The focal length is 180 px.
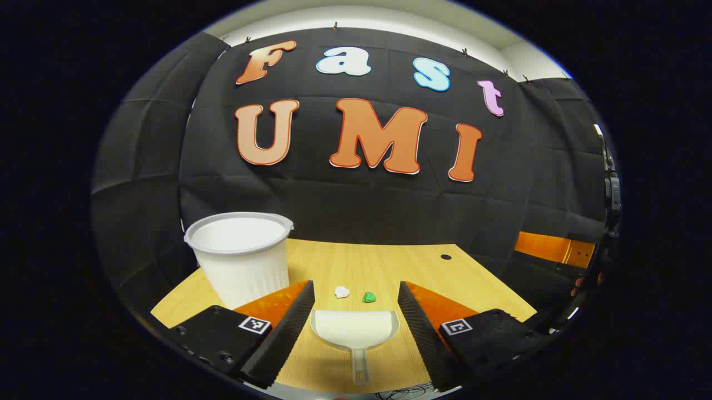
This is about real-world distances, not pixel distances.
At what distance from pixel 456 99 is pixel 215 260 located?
101.7 centimetres

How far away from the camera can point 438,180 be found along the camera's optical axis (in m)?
0.663

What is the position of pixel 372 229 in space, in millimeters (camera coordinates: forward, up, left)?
(693, -118, -70)

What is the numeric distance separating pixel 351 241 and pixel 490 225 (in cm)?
63.8

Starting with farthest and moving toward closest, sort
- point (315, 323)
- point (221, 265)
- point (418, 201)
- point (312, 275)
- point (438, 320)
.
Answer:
point (418, 201) → point (312, 275) → point (315, 323) → point (221, 265) → point (438, 320)

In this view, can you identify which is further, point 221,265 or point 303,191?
point 303,191

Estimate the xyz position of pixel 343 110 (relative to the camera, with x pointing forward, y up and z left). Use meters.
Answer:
(0.594, 0.399, 0.045)

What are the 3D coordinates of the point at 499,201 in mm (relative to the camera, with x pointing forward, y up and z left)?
(614, 5, -657)

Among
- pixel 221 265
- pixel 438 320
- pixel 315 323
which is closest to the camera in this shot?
pixel 438 320

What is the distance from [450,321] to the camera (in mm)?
68

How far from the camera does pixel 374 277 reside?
0.501 meters

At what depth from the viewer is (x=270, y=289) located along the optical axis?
0.243 m

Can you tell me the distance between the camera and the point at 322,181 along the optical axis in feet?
2.084

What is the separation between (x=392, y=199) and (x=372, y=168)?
0.155 meters

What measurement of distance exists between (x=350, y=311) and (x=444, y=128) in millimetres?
809

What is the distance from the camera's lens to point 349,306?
0.366 meters

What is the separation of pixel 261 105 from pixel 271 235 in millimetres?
644

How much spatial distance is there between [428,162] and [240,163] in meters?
0.754

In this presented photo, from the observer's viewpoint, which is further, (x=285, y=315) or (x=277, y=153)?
(x=277, y=153)

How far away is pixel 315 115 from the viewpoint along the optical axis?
593 millimetres

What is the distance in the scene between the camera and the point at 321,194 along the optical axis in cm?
65.5

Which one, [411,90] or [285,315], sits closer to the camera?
[285,315]

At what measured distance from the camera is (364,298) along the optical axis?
39.4cm
